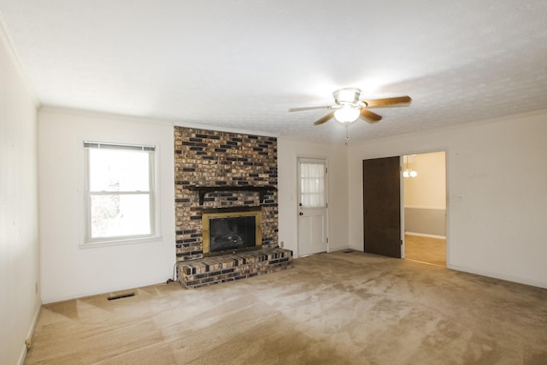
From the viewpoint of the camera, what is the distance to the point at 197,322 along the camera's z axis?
2968mm

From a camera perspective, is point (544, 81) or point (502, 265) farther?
point (502, 265)

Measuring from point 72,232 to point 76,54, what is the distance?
96.5 inches

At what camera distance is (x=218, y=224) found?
477cm

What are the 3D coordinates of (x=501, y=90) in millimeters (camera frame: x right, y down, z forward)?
(2480, -1002, 3192)

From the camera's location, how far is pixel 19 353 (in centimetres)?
219

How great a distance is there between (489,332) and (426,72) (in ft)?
8.32

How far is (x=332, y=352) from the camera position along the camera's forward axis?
2.41m

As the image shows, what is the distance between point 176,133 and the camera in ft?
14.7

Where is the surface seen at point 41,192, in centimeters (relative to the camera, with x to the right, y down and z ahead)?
(-290, 12, 353)

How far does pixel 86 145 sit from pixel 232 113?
2.03 m

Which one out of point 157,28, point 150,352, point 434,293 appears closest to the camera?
point 157,28

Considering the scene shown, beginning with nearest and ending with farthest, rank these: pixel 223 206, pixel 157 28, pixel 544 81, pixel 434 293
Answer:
pixel 157 28, pixel 544 81, pixel 434 293, pixel 223 206

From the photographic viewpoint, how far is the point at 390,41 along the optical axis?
214cm

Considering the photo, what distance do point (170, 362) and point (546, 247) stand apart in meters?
4.99

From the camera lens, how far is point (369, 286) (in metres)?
4.07

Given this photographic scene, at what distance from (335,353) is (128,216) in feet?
10.9

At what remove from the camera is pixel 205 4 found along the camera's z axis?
1.68 metres

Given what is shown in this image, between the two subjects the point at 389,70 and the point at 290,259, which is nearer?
the point at 389,70

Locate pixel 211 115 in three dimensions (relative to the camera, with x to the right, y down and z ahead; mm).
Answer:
(-893, -948, 4106)

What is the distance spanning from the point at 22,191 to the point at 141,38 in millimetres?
1830

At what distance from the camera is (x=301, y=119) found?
4.36 meters

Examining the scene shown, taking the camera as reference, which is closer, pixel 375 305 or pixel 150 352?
pixel 150 352
